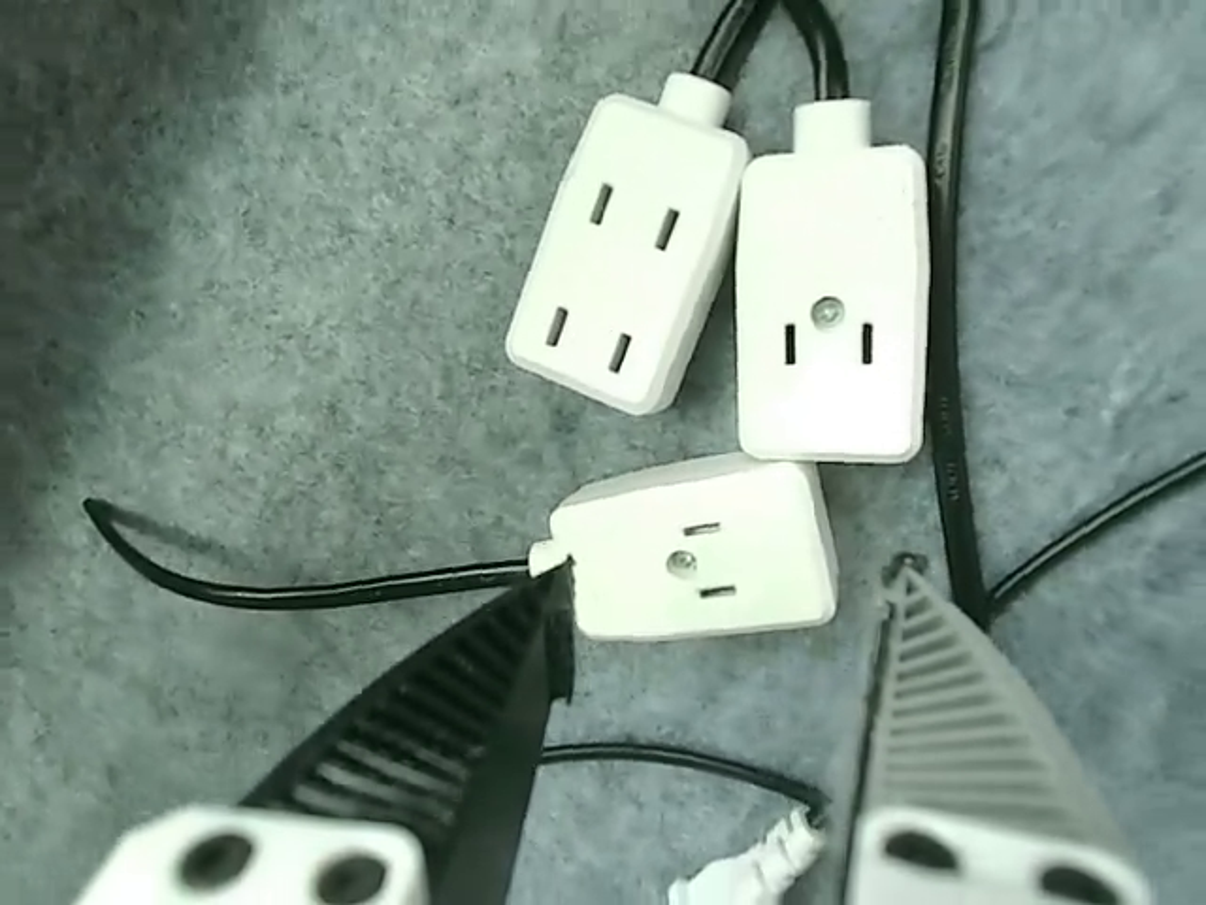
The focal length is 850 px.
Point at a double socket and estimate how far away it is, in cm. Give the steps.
Position in the image: (622, 253)
Endpoints: (582, 393), (695, 77)
Apparent span = √((695 - 582)² + (393 - 77)²) = 336 px
Physical span ≈ 5.4 cm
Depth = focal length · physical span / apparent span = 850 · 5.4 / 336 = 13.7 cm
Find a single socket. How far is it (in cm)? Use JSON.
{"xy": [831, 300], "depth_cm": 13.5}
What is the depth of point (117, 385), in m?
0.203
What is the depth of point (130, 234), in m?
0.192
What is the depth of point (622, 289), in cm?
14.0
